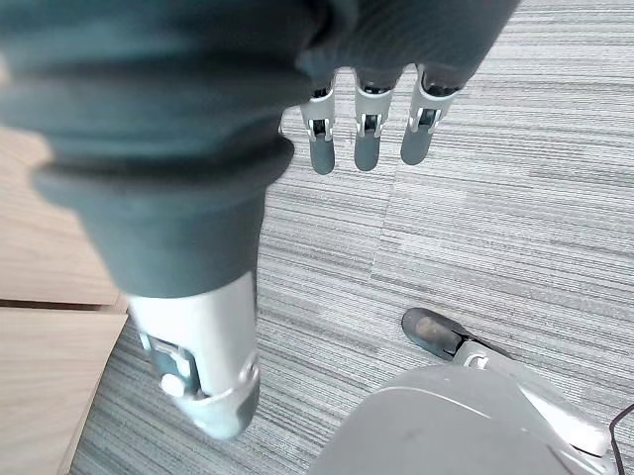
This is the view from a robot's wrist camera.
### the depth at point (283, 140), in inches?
2.6 inches

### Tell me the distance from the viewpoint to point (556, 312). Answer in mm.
491 millimeters

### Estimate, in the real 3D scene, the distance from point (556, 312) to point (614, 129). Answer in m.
0.326 meters

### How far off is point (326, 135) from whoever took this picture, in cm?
16.7 centimeters

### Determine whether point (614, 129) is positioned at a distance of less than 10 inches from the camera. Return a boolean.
False

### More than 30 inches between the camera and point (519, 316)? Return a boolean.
False

